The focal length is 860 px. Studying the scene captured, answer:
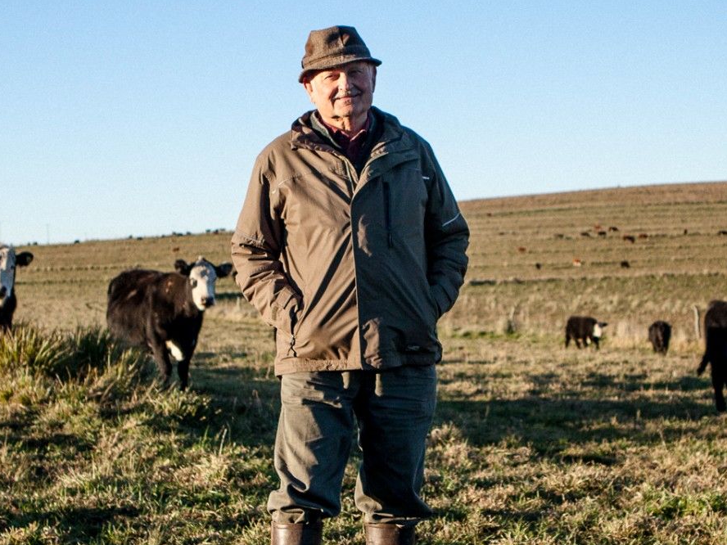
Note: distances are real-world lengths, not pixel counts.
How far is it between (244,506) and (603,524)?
2244 millimetres

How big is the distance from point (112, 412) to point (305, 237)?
16.1 ft

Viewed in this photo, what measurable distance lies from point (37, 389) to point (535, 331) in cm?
1729

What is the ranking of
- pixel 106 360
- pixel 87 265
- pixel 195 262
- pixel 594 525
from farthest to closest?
1. pixel 87 265
2. pixel 195 262
3. pixel 106 360
4. pixel 594 525

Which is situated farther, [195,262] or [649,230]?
[649,230]

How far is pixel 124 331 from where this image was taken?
12377 mm

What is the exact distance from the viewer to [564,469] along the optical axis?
23.6 feet

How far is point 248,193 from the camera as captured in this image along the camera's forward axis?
3671mm

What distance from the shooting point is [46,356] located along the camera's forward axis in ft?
28.0

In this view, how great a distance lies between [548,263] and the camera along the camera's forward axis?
47.0 metres

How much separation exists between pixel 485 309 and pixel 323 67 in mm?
26853

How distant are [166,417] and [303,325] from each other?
4662 mm

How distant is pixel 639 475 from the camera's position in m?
7.15

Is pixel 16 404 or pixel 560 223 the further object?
pixel 560 223

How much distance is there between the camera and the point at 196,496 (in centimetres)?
574

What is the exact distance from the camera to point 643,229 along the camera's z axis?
6176 cm

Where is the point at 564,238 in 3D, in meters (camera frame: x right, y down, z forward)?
(12.84, -2.21, 58.23)

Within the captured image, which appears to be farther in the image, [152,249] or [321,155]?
[152,249]

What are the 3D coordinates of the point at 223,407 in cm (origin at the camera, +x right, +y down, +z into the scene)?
(-143, 138, 865)

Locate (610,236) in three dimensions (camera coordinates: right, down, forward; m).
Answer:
(15.62, -2.29, 57.99)

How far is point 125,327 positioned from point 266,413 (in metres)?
4.46

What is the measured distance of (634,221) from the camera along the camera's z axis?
67.2 metres

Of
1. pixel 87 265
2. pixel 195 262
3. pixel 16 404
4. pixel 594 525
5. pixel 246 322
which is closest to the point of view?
pixel 594 525
